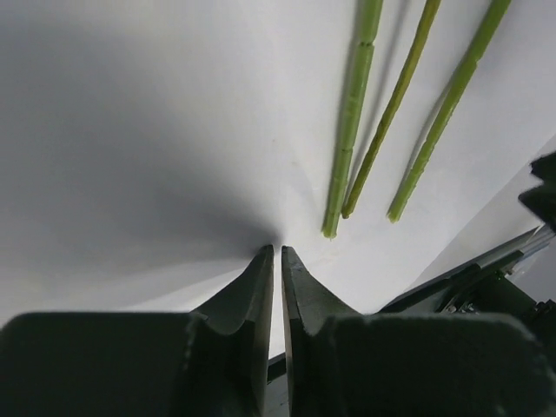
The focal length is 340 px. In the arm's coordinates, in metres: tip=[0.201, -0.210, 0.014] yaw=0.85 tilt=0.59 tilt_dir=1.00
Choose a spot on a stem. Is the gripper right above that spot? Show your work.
Stem: pixel (408, 65)
Going straight down, the gripper lands at: (276, 253)
Offset right in the image ≈ 0.048 m
Offset up in the image ≈ 0.074 m
Image right, in the arm's axes = (cos(yaw), sin(yaw)) = (cos(0.85), sin(0.85)) = (0.660, 0.751)
Image up, in the arm's axes = (-sin(yaw), cos(yaw)) = (-0.751, 0.660)
Move = offset right * image right + offset up * image up = 0.048 * (0.660, 0.751) + 0.074 * (-0.751, 0.660) = (-0.024, 0.085) m
Goal = tip + move = (0.201, -0.210) + (-0.024, 0.085) = (0.177, -0.125) m
Length of the move = sqrt((-0.024)^2 + 0.085^2) = 0.088 m
Lined up (within 0.02 m)? 0.088 >= 0.02, so no
